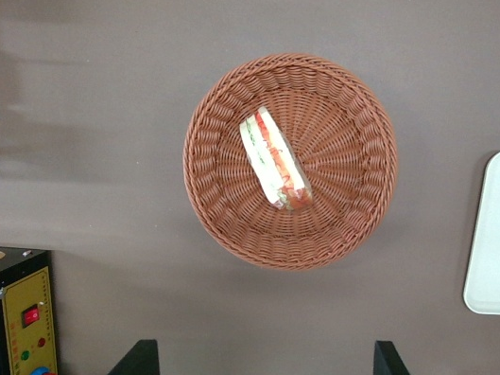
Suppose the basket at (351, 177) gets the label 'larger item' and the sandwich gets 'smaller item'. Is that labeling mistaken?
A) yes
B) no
B
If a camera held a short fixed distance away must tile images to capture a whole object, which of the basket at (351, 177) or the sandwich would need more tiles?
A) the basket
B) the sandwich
A
